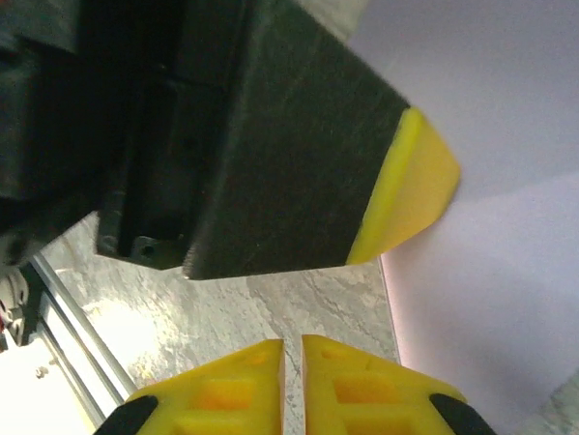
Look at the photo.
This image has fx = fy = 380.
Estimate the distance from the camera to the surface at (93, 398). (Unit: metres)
0.257
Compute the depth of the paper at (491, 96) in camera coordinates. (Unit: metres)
0.097
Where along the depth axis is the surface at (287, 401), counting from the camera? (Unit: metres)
0.150
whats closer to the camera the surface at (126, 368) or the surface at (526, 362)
surface at (526, 362)
